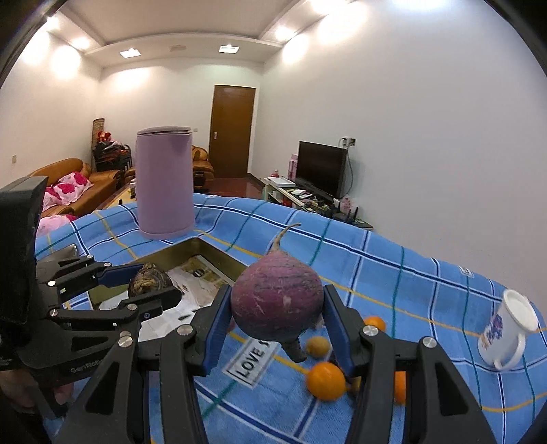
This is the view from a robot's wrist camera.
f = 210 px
* **closer: the purple radish seen at <277, 301> or pixel <114, 302>:** purple radish seen at <277, 301>
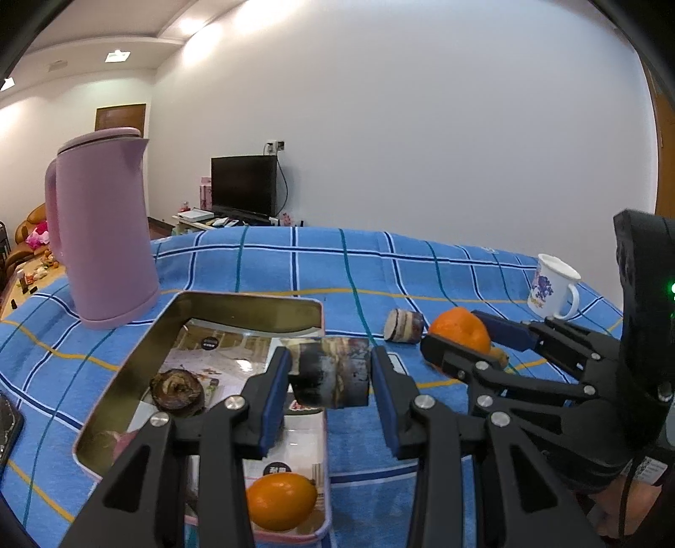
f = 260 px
* **closer: the small orange fruit seen at <281, 500> or the dark round fruit seen at <177, 387>:** small orange fruit
